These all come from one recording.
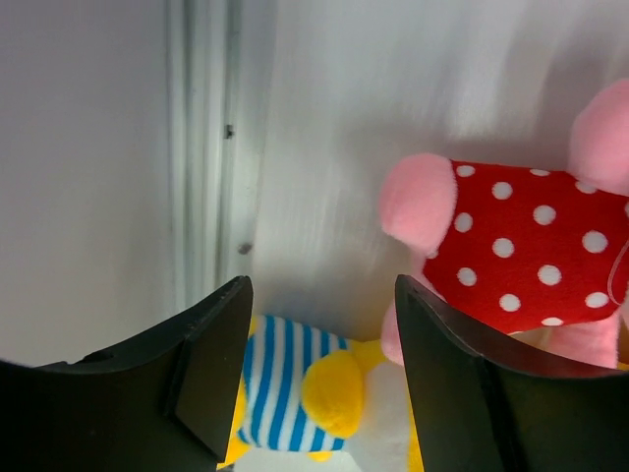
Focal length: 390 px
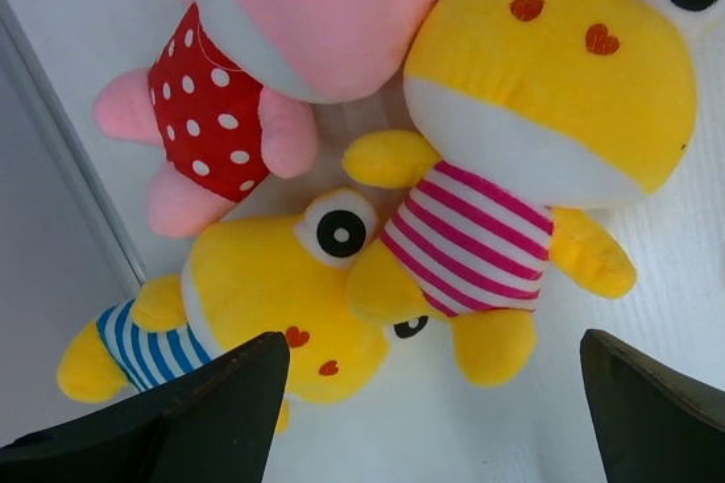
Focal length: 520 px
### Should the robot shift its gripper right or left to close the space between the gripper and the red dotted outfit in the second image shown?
left

